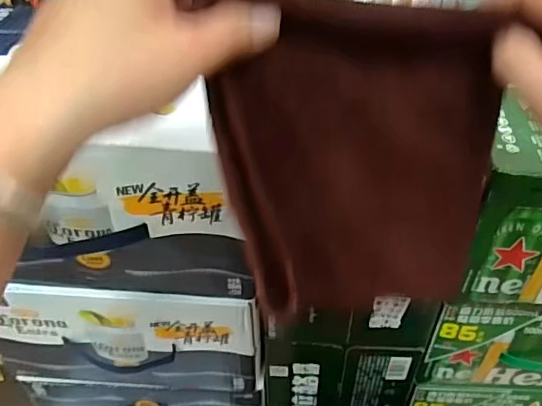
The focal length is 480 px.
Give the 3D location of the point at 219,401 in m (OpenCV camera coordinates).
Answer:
(-0.057, 0.236, 0.611)

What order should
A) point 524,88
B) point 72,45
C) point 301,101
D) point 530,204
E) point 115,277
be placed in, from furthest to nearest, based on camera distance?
1. point 115,277
2. point 530,204
3. point 301,101
4. point 524,88
5. point 72,45

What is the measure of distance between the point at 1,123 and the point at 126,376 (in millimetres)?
465

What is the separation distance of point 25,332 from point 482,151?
1.549ft

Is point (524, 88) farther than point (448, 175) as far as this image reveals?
No

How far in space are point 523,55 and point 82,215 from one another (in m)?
0.333

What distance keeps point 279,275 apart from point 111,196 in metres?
0.181

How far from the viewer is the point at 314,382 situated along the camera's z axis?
0.581 meters

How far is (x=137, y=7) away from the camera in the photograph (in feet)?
0.639

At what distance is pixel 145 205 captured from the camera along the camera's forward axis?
38.7 centimetres

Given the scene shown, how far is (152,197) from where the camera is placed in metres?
0.380

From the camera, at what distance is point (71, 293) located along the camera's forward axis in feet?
1.570

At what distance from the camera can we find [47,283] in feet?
1.550

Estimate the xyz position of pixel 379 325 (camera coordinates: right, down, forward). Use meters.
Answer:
(0.111, 0.124, 0.486)

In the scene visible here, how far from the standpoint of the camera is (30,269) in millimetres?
462

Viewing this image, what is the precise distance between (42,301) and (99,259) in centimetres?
9.1

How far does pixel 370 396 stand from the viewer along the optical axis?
593 millimetres

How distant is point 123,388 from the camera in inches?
24.16

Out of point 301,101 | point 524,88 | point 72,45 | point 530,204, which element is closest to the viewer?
point 72,45

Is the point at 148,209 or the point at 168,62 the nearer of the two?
the point at 168,62

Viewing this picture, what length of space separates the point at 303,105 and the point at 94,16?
0.346ft

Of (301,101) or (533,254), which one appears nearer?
(301,101)

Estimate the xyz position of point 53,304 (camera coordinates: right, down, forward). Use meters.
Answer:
(-0.198, 0.094, 0.501)
